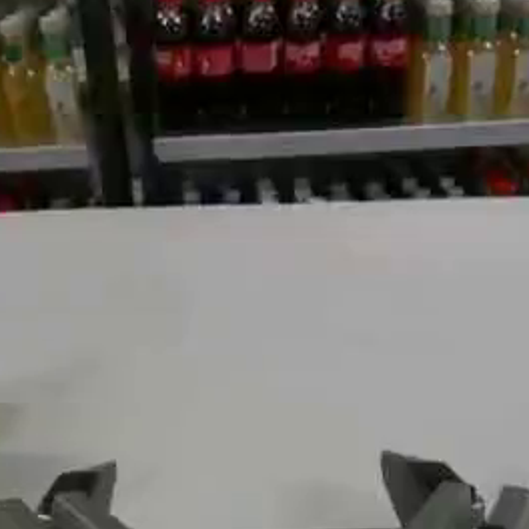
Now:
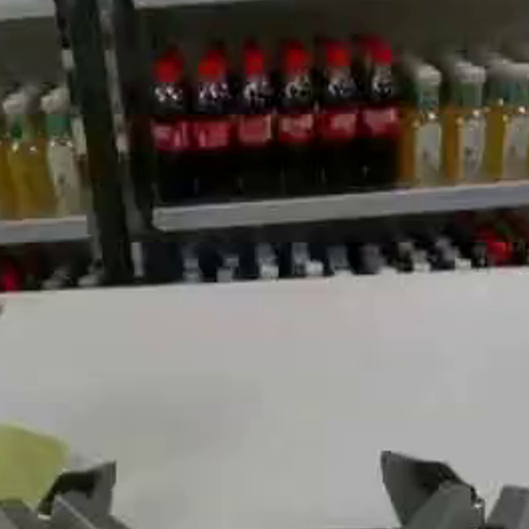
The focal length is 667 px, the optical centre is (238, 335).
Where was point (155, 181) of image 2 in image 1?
[156, 110]
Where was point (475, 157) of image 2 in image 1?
[485, 92]
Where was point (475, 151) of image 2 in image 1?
[485, 86]
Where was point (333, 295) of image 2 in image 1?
[337, 230]
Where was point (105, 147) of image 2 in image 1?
[105, 73]
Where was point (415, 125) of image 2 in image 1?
[424, 56]
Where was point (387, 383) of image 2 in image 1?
[389, 305]
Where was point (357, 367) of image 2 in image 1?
[360, 289]
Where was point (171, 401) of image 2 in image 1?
[172, 318]
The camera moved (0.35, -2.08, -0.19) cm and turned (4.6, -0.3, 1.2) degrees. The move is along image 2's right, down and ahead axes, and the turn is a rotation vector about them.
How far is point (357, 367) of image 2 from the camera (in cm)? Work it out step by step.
Match in image 1: (360, 289)
Lens distortion: small
Without the rotation = (360, 289) rotated by (-4.6, 0.3, -1.2) degrees = (363, 340)
Disparity in y = 340 - 367 = -27 px
Pixels from centre = 340 - 335 = 5 px
Depth = (focal length * move down - pixels from centre * move ahead) / disparity = (667 * (-2.08) - 5 * (-0.19)) / (-27) = (-1387.36 - (-0.95)) / (-27) = -1386.41 / (-27) = 51.3 cm
